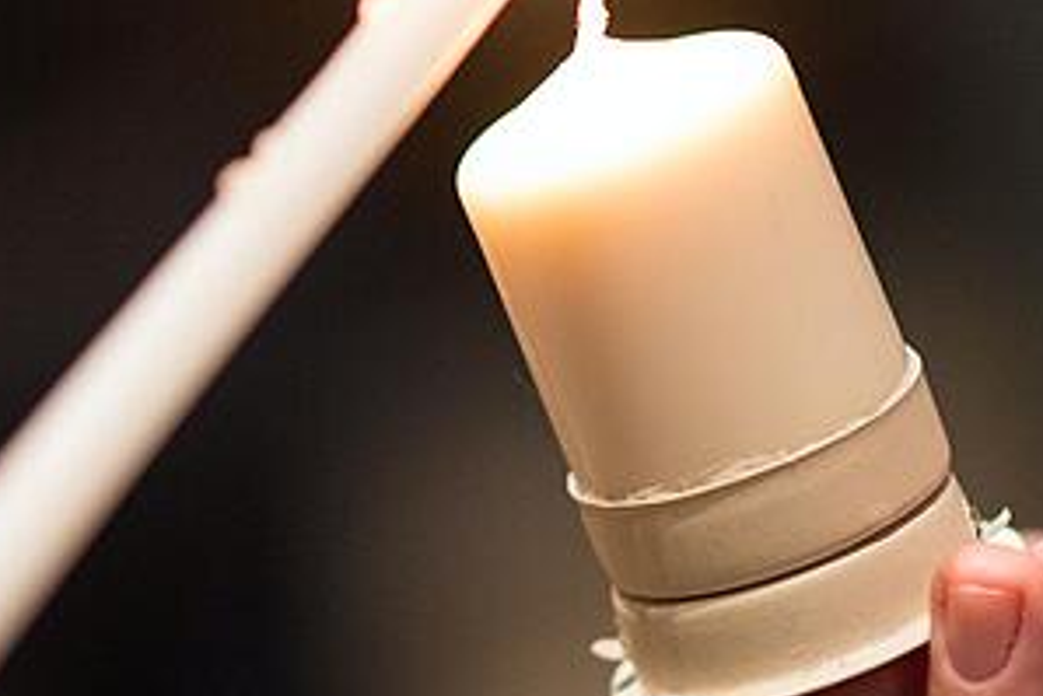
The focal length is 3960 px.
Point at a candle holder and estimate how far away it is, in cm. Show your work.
Pixel: (782, 564)
Opposite edges: (600, 655), (950, 473)
Span in pixels = √((950 - 600)² + (655 - 473)²) = 394 px
Real span ≈ 4.4 cm
Distance from the camera = focal length · real span / span in pixels = 3960 · 4.4 / 394 = 44.2 cm
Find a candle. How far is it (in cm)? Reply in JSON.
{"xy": [229, 246], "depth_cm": 37.5}
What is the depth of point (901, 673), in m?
0.461
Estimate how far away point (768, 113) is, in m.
0.436
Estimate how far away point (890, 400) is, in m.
0.443
